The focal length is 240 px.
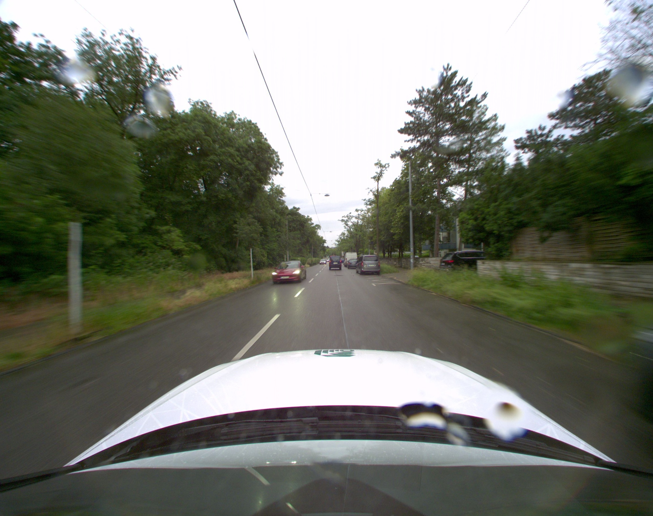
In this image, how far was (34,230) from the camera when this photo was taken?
826 centimetres

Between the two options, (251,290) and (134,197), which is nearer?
(134,197)

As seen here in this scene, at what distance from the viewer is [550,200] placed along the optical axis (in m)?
10.2

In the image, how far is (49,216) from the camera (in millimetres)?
9699

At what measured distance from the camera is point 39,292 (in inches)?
341

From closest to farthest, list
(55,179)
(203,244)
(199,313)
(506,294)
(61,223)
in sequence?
(55,179) < (506,294) < (199,313) < (61,223) < (203,244)

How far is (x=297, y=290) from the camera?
1163cm

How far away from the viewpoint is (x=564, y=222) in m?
8.80

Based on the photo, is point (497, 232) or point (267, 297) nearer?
point (267, 297)

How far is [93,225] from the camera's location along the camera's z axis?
40.5 feet

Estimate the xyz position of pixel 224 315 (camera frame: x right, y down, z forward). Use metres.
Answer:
(-2.98, 1.61, 6.80)

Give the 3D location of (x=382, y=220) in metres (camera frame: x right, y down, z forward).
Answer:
(6.79, -4.71, 32.59)

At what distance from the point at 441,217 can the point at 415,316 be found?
19.3 metres

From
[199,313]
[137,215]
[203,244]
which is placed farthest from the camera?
[203,244]

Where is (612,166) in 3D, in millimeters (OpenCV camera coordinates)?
(7307, -2310, 6340)

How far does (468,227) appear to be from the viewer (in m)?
13.5

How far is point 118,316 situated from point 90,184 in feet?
10.1

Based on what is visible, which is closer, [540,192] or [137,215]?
[540,192]

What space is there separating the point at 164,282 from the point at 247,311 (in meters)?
8.97

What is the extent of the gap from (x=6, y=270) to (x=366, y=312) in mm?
11941

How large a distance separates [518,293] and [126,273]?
16.7m

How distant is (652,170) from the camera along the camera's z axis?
19.3ft

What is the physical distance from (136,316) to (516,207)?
13495 mm
